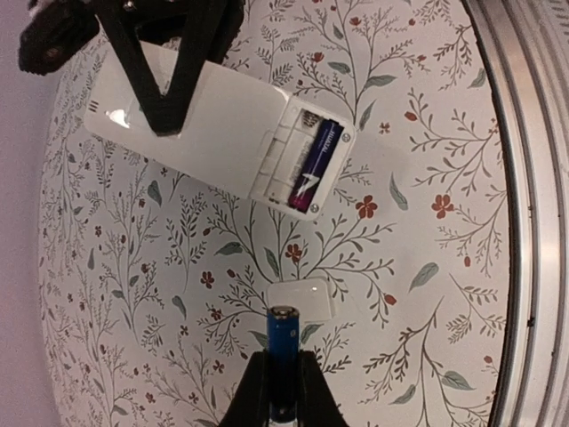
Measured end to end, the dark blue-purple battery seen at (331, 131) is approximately 44 mm.
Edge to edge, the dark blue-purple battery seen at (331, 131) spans 10 mm.
